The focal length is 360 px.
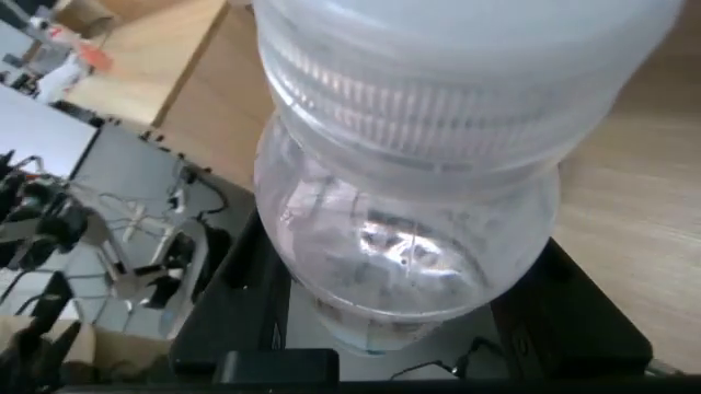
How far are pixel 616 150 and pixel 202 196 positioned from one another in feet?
8.440

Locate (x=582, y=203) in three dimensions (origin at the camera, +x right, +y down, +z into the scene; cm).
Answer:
(29.1, 0.9, 44.9)

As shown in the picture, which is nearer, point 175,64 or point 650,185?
point 650,185

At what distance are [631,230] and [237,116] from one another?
0.785 meters

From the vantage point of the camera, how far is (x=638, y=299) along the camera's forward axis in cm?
38.4

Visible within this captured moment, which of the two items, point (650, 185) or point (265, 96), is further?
point (265, 96)

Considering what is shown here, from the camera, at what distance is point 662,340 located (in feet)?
1.187

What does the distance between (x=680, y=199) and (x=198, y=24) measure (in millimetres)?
932

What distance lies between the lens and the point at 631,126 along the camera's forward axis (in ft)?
1.473

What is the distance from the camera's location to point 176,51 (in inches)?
33.80

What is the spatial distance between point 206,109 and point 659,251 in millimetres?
827

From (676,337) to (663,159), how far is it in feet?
0.648

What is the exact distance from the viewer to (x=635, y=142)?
439 mm

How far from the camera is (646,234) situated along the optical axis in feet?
1.309

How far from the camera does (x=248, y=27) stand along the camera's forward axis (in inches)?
32.15

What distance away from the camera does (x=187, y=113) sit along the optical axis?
2.581 feet

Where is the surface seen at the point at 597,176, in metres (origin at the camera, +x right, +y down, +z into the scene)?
(0.311, -0.024, 0.451)

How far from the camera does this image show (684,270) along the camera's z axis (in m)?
0.371

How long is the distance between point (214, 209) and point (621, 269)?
93.00 inches

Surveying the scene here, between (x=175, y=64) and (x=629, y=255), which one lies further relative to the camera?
(x=175, y=64)

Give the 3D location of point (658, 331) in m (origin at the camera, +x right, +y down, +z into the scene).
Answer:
(0.315, 0.139, 0.365)
